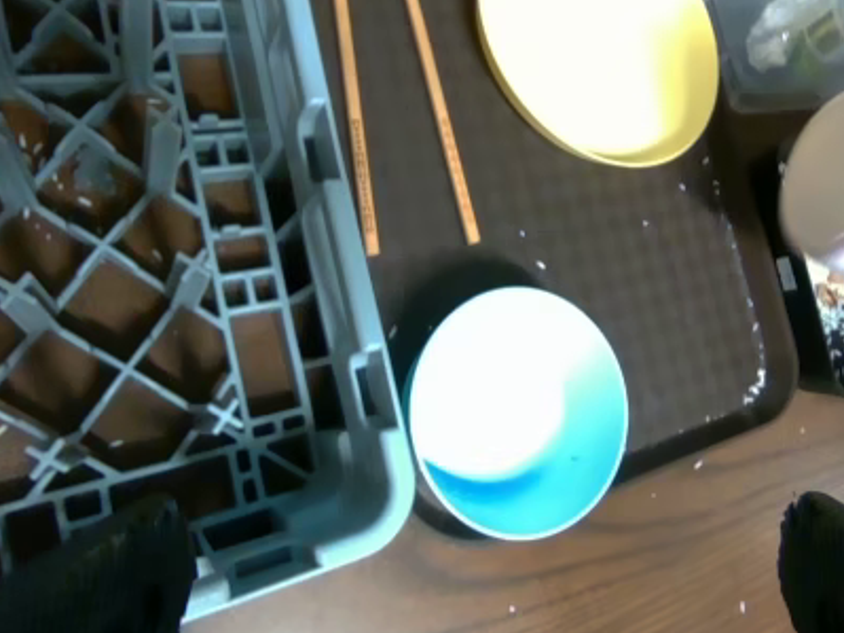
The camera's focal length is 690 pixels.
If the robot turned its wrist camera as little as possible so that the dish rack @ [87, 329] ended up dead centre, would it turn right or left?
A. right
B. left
B.
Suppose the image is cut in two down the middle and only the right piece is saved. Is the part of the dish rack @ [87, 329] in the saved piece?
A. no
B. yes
A.
